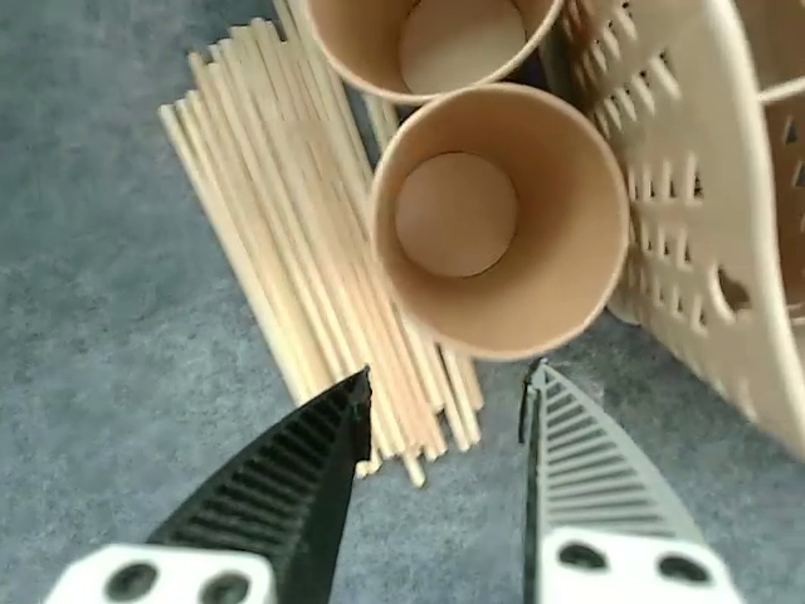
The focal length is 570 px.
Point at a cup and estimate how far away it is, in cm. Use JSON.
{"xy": [501, 204], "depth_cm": 24.3}
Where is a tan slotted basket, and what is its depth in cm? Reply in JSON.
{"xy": [692, 84], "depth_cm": 10.1}
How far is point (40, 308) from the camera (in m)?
0.28
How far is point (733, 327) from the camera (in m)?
0.12
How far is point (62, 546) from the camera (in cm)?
29.8
